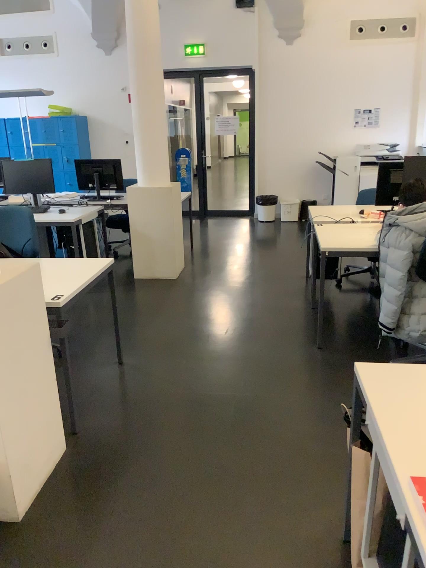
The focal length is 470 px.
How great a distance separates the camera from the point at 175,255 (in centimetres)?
495

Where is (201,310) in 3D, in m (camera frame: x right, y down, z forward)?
(-0.09, 0.28, 4.05)

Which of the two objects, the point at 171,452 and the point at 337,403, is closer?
the point at 171,452

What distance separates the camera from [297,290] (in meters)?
4.48

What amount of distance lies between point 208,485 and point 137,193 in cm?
336

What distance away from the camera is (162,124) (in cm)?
468

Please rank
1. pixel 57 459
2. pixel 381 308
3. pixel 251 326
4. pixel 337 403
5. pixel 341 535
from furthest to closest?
1. pixel 251 326
2. pixel 381 308
3. pixel 337 403
4. pixel 57 459
5. pixel 341 535

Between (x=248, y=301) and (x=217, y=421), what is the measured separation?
5.98 feet

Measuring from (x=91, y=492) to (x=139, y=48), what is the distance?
387 centimetres

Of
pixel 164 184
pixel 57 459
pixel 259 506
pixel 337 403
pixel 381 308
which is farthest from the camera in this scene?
pixel 164 184

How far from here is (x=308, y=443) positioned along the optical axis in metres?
2.31

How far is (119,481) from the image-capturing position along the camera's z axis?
82.2 inches

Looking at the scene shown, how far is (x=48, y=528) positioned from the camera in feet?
6.12

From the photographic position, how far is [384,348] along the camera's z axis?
322 centimetres

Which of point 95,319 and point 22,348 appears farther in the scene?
point 95,319

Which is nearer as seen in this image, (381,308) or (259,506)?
(259,506)

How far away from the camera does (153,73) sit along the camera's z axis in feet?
14.7

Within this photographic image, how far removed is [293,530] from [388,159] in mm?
3038

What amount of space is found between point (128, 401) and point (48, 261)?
974mm

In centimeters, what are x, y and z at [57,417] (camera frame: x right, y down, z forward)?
(-73, 66, 222)

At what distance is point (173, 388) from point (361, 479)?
59.1 inches

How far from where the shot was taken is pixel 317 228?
11.8 feet

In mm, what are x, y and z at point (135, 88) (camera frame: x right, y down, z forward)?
(-735, -1811, 4527)
